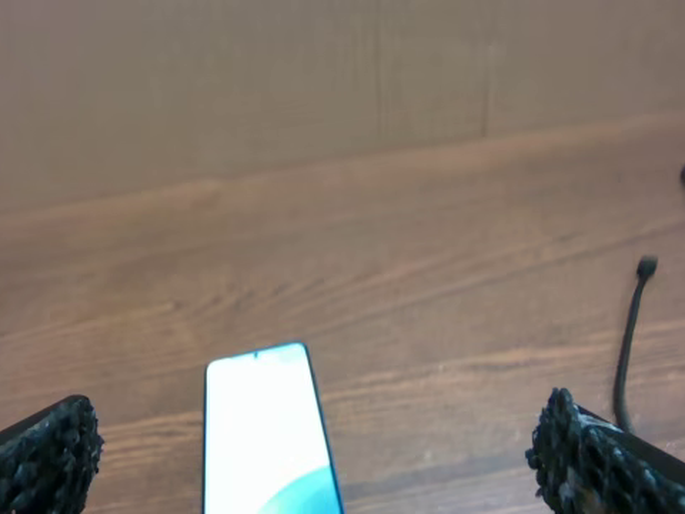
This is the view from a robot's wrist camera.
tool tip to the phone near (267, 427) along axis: 14.0 cm
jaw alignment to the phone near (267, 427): Left 3.5 cm / down 14.8 cm
